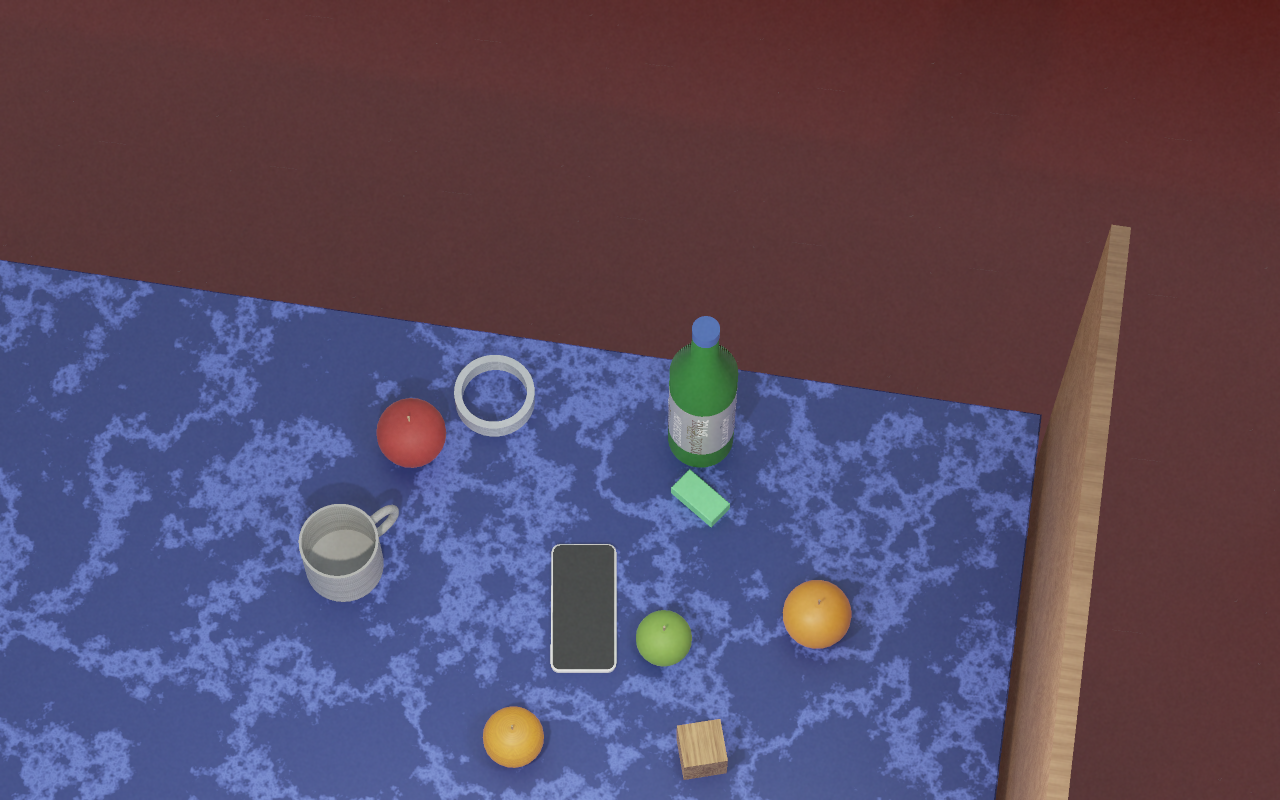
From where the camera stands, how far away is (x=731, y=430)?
136.86 inches

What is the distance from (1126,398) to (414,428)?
1.336 meters

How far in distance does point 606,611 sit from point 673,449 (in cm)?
21.0

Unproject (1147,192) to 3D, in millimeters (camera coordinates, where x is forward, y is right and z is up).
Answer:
(4529, 752, 308)

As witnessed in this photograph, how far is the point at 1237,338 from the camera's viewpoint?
14.551 feet

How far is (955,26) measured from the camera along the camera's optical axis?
4641 mm

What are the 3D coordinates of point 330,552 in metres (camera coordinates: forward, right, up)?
(3.479, -0.352, -0.174)

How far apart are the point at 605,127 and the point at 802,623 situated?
137.6 centimetres

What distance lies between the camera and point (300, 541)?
11.173 ft

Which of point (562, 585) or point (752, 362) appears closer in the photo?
point (562, 585)

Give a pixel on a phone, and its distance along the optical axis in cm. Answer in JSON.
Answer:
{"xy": [583, 608], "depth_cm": 344.8}

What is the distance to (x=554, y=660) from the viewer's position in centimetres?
342.3

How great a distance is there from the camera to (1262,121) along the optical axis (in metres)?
4.577

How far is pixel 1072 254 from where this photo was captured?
448.9 cm

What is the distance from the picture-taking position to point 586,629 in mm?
3438

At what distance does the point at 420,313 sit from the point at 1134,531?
1073 mm

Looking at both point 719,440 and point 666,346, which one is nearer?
point 719,440
